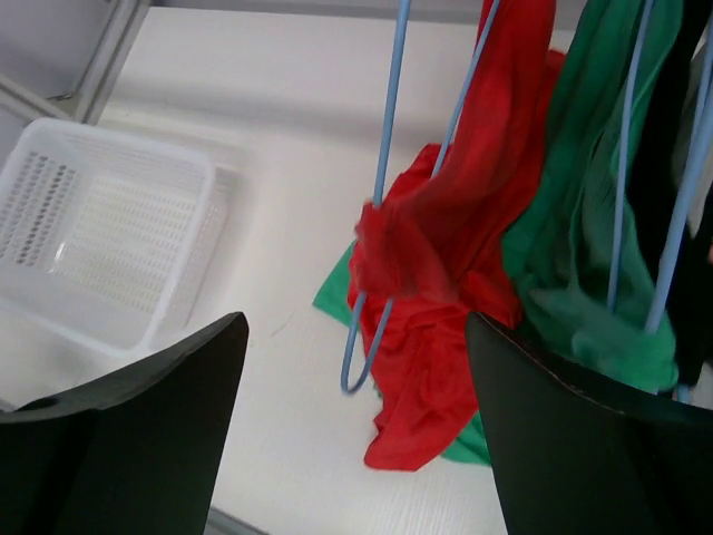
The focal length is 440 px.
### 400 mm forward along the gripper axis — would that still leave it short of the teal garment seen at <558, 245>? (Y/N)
N

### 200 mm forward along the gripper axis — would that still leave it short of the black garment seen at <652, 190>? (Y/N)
N

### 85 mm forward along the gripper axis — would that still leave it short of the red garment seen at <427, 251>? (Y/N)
N

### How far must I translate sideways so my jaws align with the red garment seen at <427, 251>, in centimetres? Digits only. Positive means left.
-3.6

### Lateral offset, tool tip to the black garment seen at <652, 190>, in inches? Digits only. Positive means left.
-5.9

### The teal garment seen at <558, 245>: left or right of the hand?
right

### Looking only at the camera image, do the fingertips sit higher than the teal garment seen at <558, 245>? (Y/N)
N

